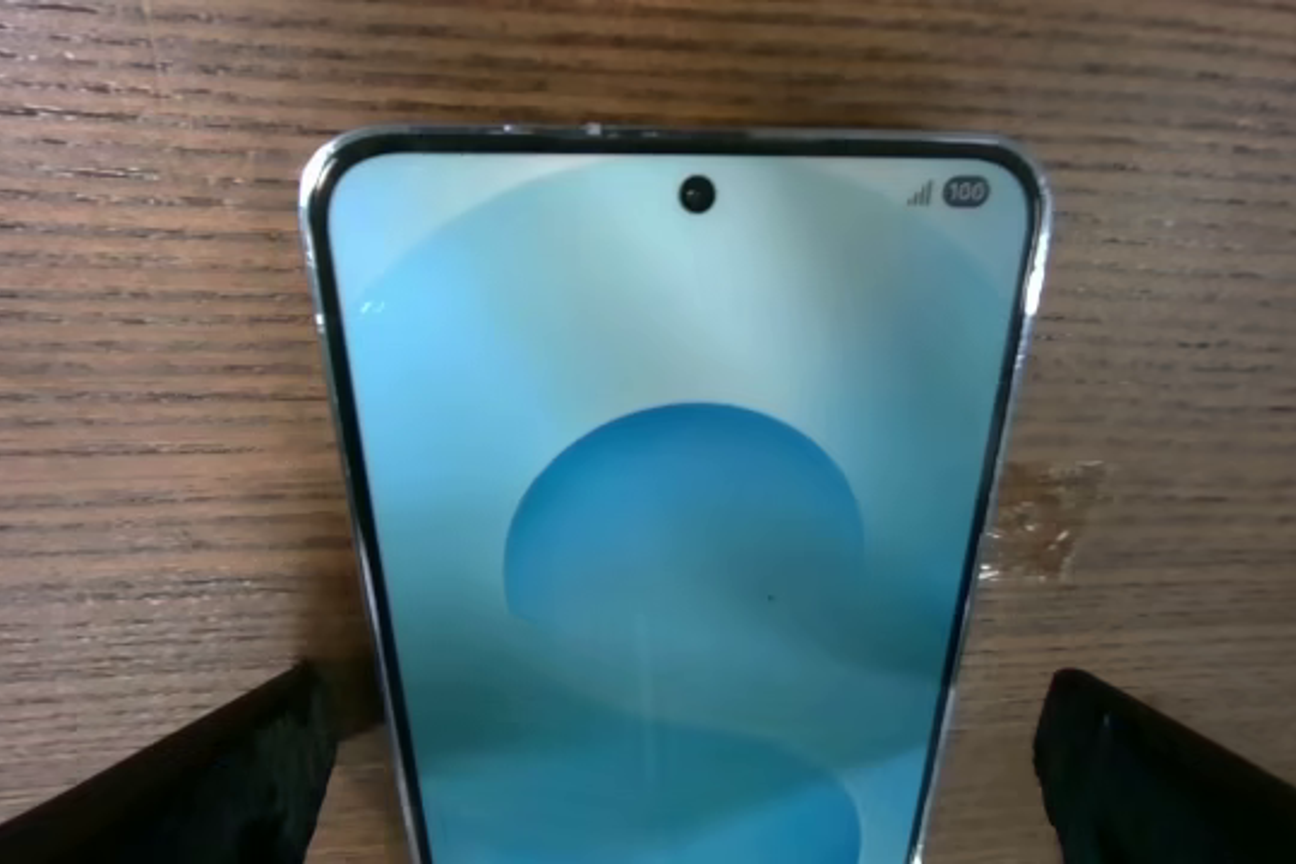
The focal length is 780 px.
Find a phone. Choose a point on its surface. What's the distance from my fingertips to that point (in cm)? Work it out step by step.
Where the fingertips would meet: at (684, 710), depth ≈ 9.5 cm
Phone: at (673, 332), depth ≈ 7.5 cm
Forward = object depth − fingertip depth = 7.5 − 9.5 = -2.0 cm
Right of the fingertips ≈ -0.1 cm
Down from the fingertips ≈ -4.4 cm
Total distance = √(forward² + right² + down²) = √((-2.0)² + (-0.1)² + (-4.4)²) = 4.8 cm
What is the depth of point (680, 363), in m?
0.077
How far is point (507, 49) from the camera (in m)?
0.072
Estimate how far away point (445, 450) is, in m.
0.077
